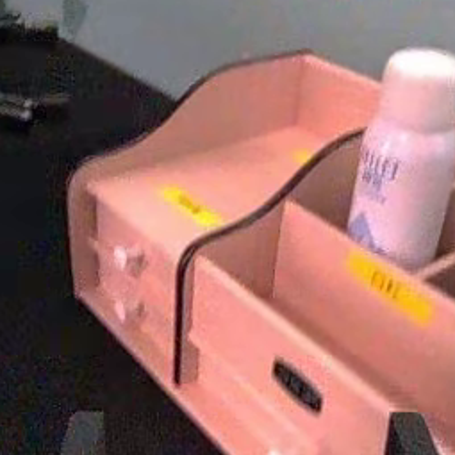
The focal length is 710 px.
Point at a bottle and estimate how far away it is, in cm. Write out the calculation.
Location: (409, 148)
Opposite edges: (388, 255), (431, 51)
Apparent size = √((431 - 388)² + (255 - 51)²) = 208 px
Physical size ≈ 9.6 cm
Distance = focal length × physical size / apparent size = 710 × 9.6 / 208 = 32.8 cm
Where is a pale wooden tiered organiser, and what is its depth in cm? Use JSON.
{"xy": [215, 257], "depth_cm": 35.4}
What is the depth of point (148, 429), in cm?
36.6
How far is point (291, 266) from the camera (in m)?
0.377
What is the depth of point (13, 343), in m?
0.418
